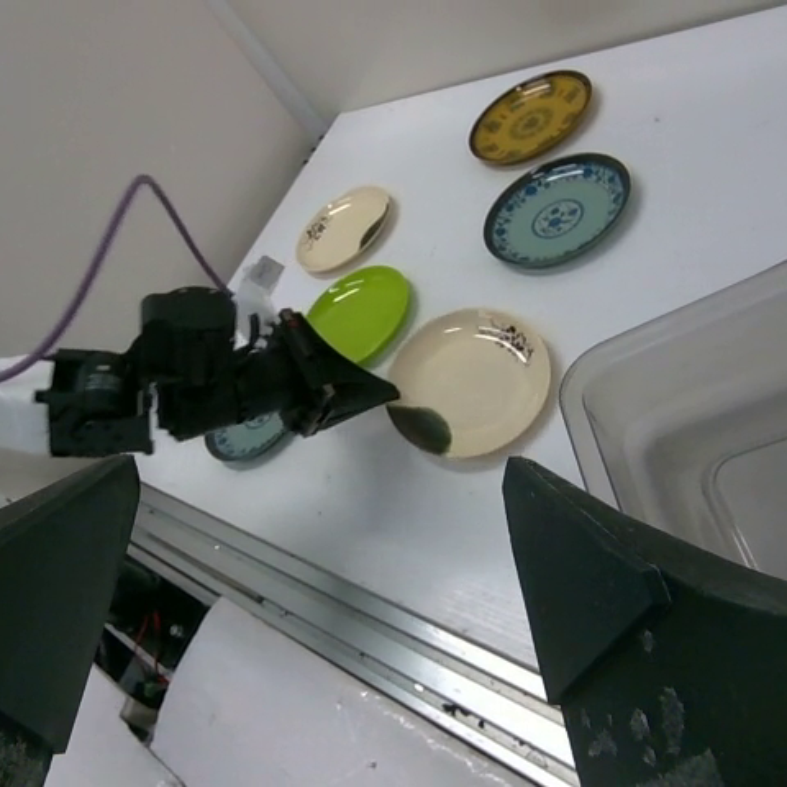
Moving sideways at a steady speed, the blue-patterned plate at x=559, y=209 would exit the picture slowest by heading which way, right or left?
left
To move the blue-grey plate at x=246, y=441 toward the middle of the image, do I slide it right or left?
right
